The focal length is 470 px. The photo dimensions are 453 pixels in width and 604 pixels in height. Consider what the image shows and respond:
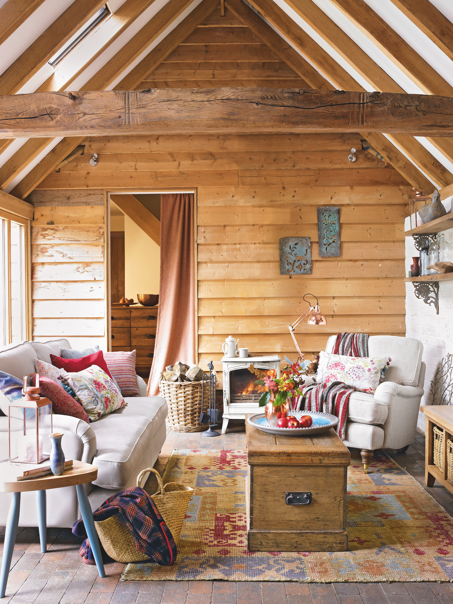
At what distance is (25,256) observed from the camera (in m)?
4.95

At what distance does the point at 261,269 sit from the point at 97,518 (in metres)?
3.21

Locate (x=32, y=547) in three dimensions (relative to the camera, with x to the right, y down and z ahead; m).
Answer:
(-0.97, 1.22, 2.36)

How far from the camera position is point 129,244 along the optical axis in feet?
25.1

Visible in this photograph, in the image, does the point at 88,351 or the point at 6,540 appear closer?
the point at 6,540

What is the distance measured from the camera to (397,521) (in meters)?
2.61

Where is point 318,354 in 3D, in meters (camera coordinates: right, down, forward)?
(0.95, 0.55, 4.92)

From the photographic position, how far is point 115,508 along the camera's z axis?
2150 mm

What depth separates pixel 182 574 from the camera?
212 cm

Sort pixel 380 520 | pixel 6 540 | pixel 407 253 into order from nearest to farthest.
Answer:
pixel 6 540 → pixel 380 520 → pixel 407 253

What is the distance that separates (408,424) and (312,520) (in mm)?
1582

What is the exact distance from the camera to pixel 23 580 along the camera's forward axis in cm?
207

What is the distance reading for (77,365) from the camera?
3275 mm

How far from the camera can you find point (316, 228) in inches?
194

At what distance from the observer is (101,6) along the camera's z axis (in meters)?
3.26

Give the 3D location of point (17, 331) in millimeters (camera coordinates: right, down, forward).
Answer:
(-2121, 295, 4809)

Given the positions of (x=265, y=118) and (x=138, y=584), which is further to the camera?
(x=265, y=118)

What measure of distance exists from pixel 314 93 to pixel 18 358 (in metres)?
2.33

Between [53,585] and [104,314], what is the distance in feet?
10.6

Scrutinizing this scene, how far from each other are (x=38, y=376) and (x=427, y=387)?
3.56 m

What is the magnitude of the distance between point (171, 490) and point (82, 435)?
0.66 m

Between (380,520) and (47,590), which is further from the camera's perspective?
(380,520)

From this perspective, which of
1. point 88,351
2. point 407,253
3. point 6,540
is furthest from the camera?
point 407,253
